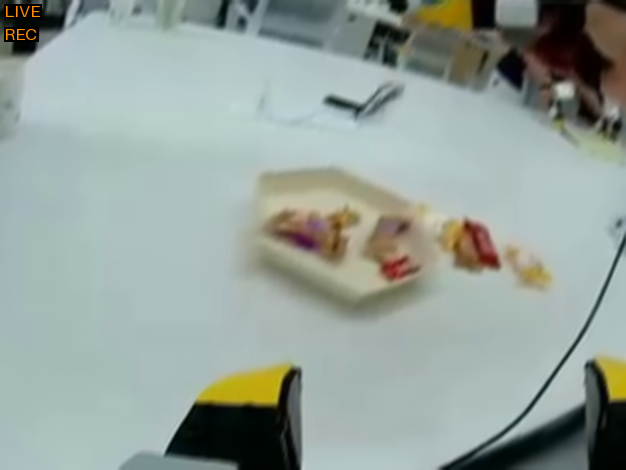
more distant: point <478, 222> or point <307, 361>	point <478, 222>
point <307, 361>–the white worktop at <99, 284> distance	0.187 m
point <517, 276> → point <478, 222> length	0.116 m
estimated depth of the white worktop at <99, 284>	0.319 m
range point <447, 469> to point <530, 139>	1.104 m
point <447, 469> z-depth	0.260 m
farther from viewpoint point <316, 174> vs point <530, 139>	point <530, 139>
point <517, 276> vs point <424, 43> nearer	point <517, 276>
